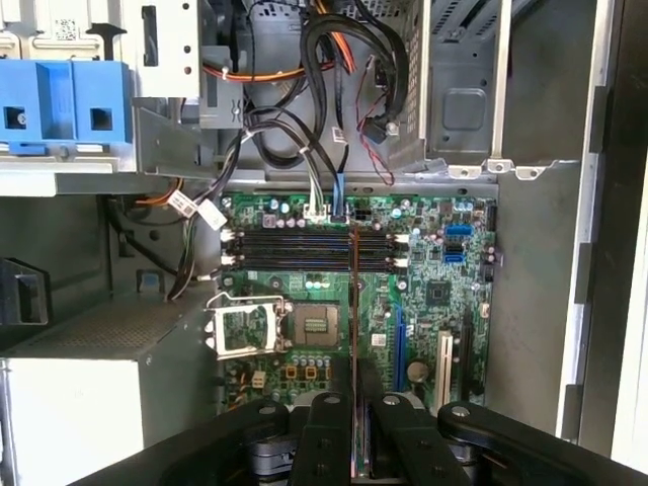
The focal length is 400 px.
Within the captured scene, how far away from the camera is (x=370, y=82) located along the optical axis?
1.102 feet

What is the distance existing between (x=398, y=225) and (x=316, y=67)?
147 millimetres

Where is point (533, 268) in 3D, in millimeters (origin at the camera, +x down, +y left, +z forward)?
(16, -151, 288)

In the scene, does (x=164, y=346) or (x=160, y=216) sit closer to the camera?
(x=164, y=346)

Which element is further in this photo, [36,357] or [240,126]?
[240,126]

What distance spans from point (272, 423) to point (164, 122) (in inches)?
7.95

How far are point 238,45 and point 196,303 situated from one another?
0.682 ft

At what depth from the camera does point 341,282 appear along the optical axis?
1.186ft

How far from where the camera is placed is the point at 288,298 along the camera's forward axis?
365mm

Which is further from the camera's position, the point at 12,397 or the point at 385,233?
the point at 385,233

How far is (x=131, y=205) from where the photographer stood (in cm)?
30.4

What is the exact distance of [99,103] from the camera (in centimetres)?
19.4

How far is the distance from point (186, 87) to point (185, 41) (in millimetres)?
22

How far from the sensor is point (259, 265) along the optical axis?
13.97 inches

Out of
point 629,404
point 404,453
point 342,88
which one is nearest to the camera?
point 404,453

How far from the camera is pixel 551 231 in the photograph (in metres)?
0.261

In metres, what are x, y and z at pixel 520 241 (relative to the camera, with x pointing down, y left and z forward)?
(-0.005, -0.152, 0.308)

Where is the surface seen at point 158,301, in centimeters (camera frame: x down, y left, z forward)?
(4.7, 14.6, 35.1)

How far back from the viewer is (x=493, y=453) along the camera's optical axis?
96mm

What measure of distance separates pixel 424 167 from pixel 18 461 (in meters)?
0.303

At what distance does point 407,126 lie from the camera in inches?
10.23

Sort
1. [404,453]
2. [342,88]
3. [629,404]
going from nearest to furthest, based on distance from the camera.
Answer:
1. [404,453]
2. [629,404]
3. [342,88]

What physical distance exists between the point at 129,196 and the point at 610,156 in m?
0.305
